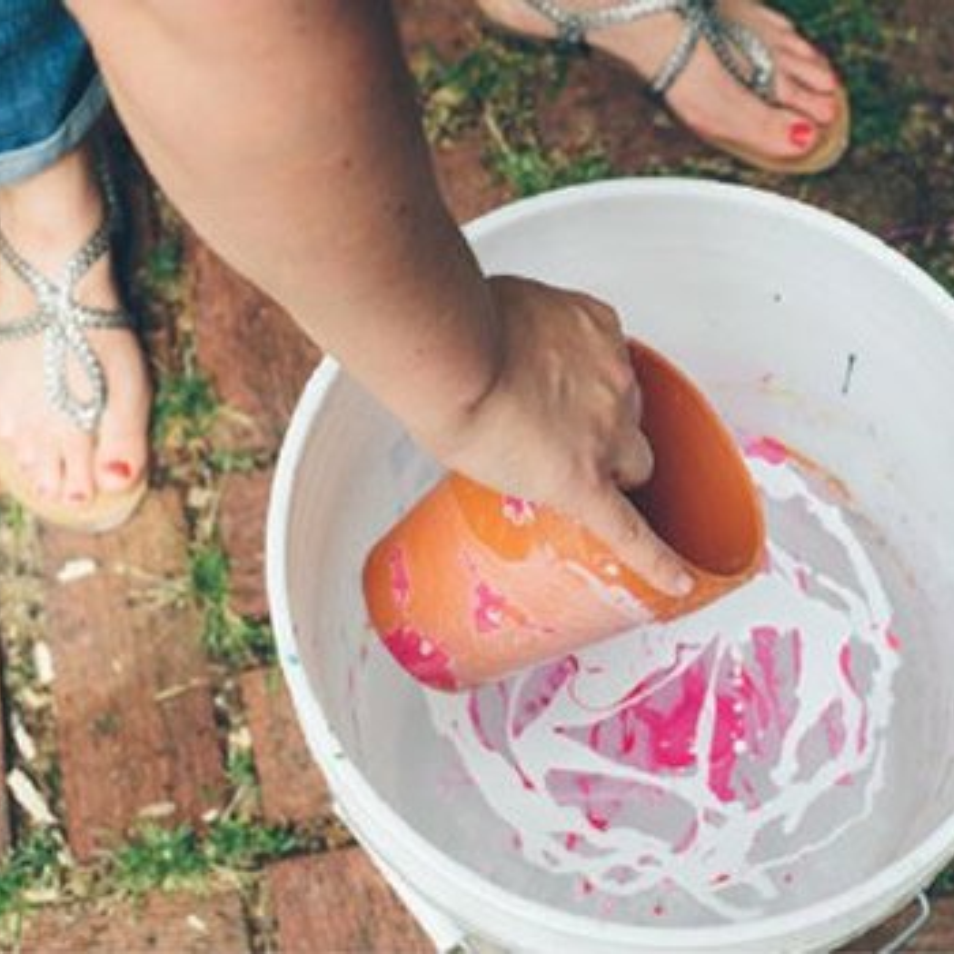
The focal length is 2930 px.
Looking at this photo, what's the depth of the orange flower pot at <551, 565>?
4.2ft
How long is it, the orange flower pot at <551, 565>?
0.6ft
